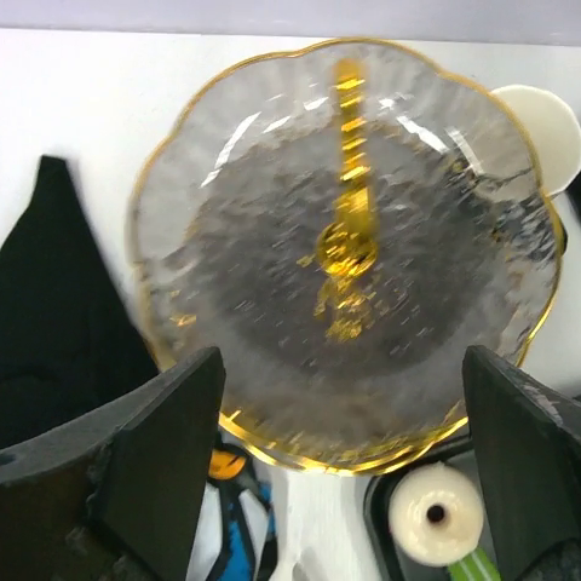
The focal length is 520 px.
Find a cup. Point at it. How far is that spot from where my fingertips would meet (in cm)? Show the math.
Where the fingertips would meet: at (343, 358), depth ≈ 14.9 cm
Cup: at (546, 115), depth ≈ 36.3 cm
Ahead = object depth - fingertip depth = 36.3 - 14.9 = 21.4 cm
Right of the fingertips ≈ 13.9 cm
Down from the fingertips ≈ -14.2 cm
Total distance = √(ahead² + right² + down²) = √(21.4² + 13.9² + (-14.2)²) = 29.2 cm
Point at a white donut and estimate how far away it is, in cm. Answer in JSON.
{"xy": [436, 508], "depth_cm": 38.3}
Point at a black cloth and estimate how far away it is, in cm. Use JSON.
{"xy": [40, 356], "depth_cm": 38.8}
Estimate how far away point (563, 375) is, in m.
0.429
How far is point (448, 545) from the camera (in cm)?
37.1
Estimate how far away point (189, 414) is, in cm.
11.6
